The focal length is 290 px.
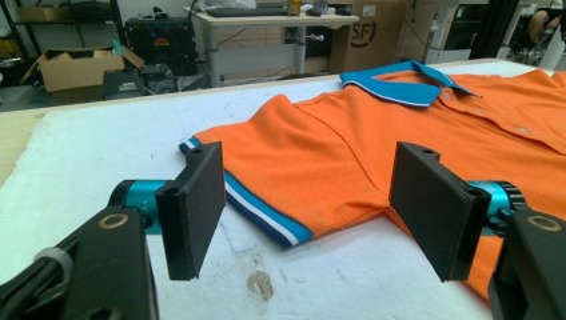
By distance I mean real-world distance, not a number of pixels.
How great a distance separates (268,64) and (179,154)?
1741 millimetres

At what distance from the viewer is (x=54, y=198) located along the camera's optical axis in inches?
7.65

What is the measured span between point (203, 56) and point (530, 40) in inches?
103.74

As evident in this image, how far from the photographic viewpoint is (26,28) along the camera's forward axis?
7.099ft

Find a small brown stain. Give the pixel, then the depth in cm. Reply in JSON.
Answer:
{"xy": [262, 283], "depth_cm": 14.6}

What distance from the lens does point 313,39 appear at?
234.1 centimetres

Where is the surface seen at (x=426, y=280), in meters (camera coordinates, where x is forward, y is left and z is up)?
(0.150, -0.075, -0.063)

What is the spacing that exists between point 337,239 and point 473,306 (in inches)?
2.84

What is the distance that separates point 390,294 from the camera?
143 millimetres

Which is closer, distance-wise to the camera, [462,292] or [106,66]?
[462,292]

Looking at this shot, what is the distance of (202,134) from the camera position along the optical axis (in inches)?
10.04

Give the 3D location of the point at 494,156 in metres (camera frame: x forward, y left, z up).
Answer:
(0.253, -0.186, 0.003)

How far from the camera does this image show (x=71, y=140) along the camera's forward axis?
26.1cm

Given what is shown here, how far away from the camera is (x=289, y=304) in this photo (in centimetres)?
13.6

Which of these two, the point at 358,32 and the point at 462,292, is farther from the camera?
the point at 358,32

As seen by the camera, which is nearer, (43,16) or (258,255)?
(258,255)

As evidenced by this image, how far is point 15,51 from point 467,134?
2.805 metres

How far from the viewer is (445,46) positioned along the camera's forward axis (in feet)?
7.815
